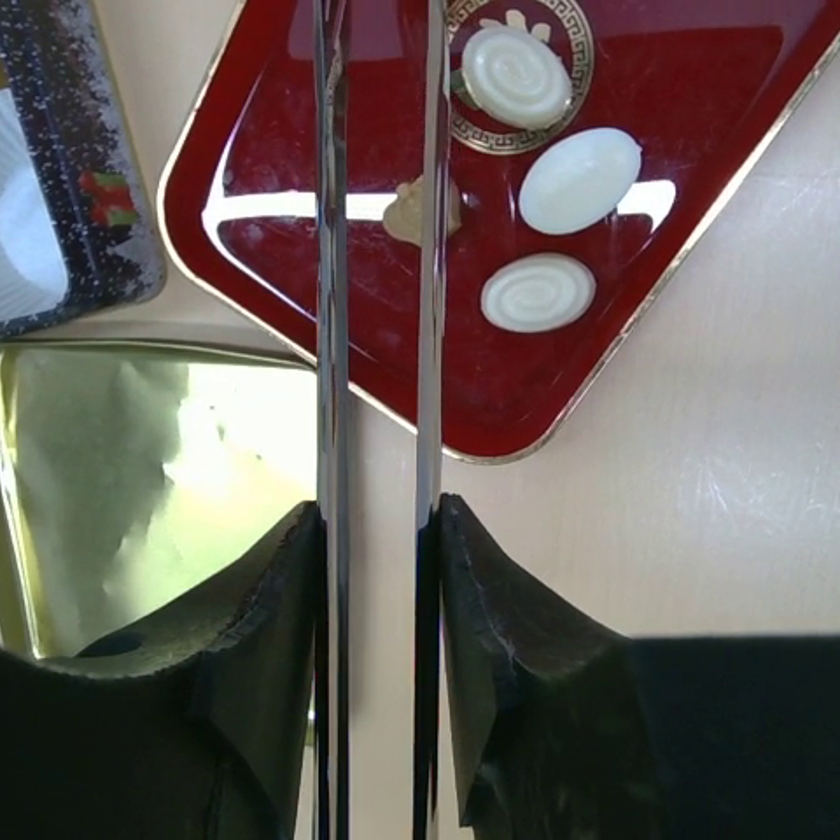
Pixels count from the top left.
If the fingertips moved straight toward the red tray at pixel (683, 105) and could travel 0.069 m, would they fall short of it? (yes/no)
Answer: Yes
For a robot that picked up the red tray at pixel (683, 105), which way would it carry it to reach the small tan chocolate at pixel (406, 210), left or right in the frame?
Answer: left
